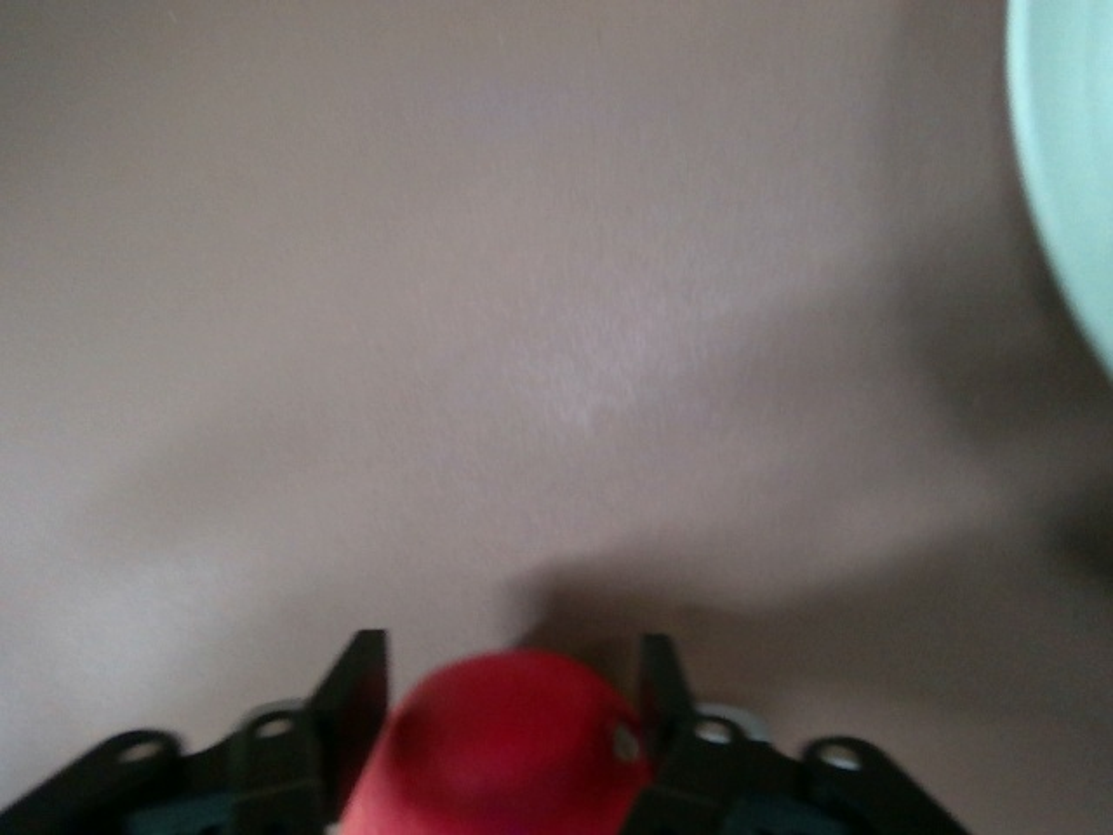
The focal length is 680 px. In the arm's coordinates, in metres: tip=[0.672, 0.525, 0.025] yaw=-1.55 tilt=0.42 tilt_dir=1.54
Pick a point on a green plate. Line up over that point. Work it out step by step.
Green plate: pixel (1061, 39)
Going straight down, the gripper lands at: (516, 665)
Gap right in the picture ≈ 0.104 m
Gap up in the picture ≈ 0.127 m
Picture right, in the arm's axes = (cos(yaw), sin(yaw)) = (cos(-1.55), sin(-1.55)) = (0.021, -1.000)
Picture up, in the arm's axes = (-sin(yaw), cos(yaw)) = (1.000, 0.021)
Move = gap right * picture right + gap up * picture up = 0.104 * (0.021, -1.000) + 0.127 * (1.000, 0.021) = (0.129, -0.101) m
Target = tip + move = (0.672, 0.525) + (0.129, -0.101) = (0.801, 0.424) m
Length of the move = sqrt(0.129^2 + (-0.101)^2) = 0.164 m
Already lined up (within 0.02 m)? 0.164 >= 0.02, so no
